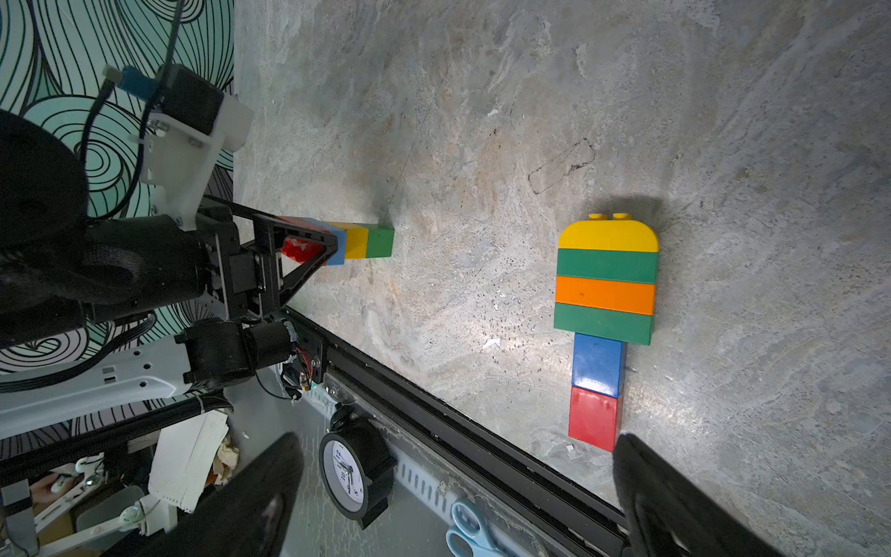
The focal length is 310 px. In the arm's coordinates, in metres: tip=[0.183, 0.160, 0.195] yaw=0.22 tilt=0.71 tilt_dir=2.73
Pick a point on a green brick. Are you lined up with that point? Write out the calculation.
Green brick: pixel (604, 323)
Going straight down, the gripper lands at: (583, 338)
Gap right in the picture ≈ 0.013 m
Gap up in the picture ≈ 0.012 m
Picture right, in the arm's axes = (cos(yaw), sin(yaw)) = (cos(0.22), sin(0.22)) = (0.976, 0.218)
Picture up, in the arm's axes = (-sin(yaw), cos(yaw)) = (-0.218, 0.976)
Move = gap right * picture right + gap up * picture up = 0.013 * (0.976, 0.218) + 0.012 * (-0.218, 0.976) = (0.010, 0.015) m
Target = tip + move = (0.183, 0.160) + (0.010, 0.015) = (0.193, 0.175) m
Distance to move = sqrt(0.010^2 + 0.015^2) = 0.018 m
Lined up (within 0.02 m)? 0.018 < 0.02, so yes
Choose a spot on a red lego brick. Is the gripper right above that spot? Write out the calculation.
Red lego brick: pixel (595, 411)
Going straight down, the gripper lands at: (583, 338)
Gap right in the picture ≈ 0.010 m
Gap up in the picture ≈ -0.048 m
Picture right, in the arm's axes = (cos(yaw), sin(yaw)) = (cos(0.22), sin(0.22)) = (0.976, 0.218)
Picture up, in the arm's axes = (-sin(yaw), cos(yaw)) = (-0.218, 0.976)
Move = gap right * picture right + gap up * picture up = 0.010 * (0.976, 0.218) + (-0.048) * (-0.218, 0.976) = (0.020, -0.045) m
Target = tip + move = (0.183, 0.160) + (0.020, -0.045) = (0.203, 0.115) m
Distance to move = sqrt(0.020^2 + (-0.045)^2) = 0.049 m
Lined up (within 0.02 m)? 0.049 >= 0.02, so no
